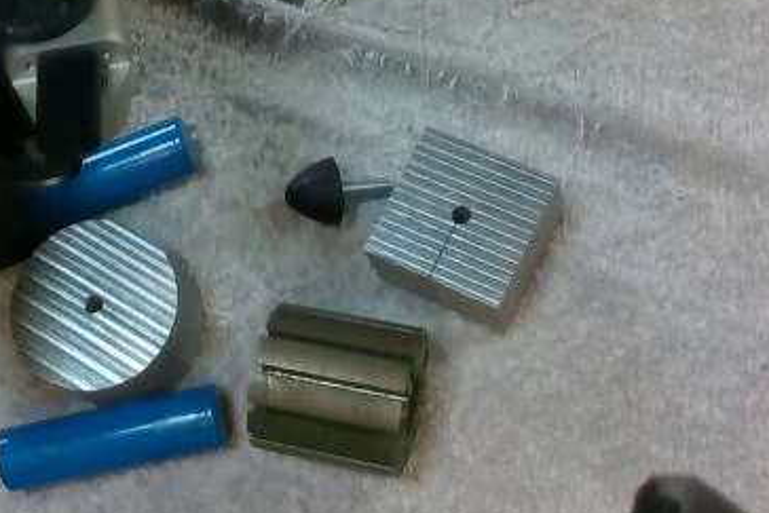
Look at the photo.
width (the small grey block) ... 4.2 centimetres.
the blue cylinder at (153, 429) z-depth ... 35.4 centimetres.
